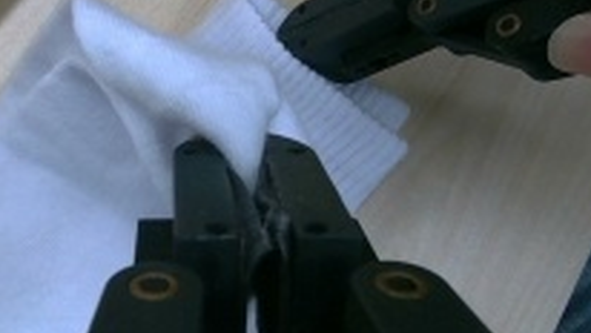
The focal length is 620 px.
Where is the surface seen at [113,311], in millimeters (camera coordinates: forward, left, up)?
(65, 19, -15)

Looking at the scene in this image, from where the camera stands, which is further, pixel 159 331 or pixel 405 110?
pixel 405 110

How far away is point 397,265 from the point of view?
0.08 meters

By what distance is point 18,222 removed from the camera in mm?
159

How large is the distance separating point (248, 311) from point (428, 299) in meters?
0.02

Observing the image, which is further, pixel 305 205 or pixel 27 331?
pixel 27 331

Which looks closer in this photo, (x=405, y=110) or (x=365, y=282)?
(x=365, y=282)

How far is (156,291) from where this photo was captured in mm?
72

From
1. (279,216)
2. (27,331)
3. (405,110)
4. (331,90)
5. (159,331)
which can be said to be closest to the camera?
(159,331)

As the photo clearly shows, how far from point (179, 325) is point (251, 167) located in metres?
0.04

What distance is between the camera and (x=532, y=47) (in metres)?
0.14

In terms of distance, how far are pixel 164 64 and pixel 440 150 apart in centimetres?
13.0

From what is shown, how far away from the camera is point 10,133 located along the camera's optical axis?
164mm

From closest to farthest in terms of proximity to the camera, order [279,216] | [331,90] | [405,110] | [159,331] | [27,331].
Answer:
[159,331] < [279,216] < [27,331] < [331,90] < [405,110]

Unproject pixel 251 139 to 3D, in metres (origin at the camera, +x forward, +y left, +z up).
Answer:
(0.107, 0.008, 0.005)

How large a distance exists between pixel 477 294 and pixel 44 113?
14.8 cm

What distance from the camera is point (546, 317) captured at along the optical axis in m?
0.22

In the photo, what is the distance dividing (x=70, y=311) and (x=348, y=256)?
0.11m

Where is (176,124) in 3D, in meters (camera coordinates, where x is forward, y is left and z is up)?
(0.114, 0.022, 0.008)

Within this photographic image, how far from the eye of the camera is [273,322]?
8.6cm

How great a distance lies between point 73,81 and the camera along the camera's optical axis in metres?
0.16

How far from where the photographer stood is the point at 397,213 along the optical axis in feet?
0.69
